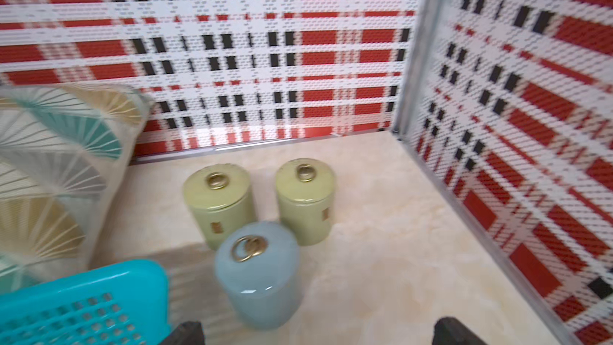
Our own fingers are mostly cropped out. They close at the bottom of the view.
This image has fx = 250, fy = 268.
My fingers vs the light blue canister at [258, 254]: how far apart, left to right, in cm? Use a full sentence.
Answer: The TCP must translate sideways to align with the light blue canister at [258, 254], by 5.6 cm left.
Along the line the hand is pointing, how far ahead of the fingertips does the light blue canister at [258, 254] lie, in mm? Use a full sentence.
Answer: Along the tool axis, the light blue canister at [258, 254] sits beyond the tool tip by 129 mm.
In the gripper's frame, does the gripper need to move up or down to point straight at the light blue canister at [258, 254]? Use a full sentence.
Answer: To aim directly at the light blue canister at [258, 254], the end effector must shift, in its own frame, down.
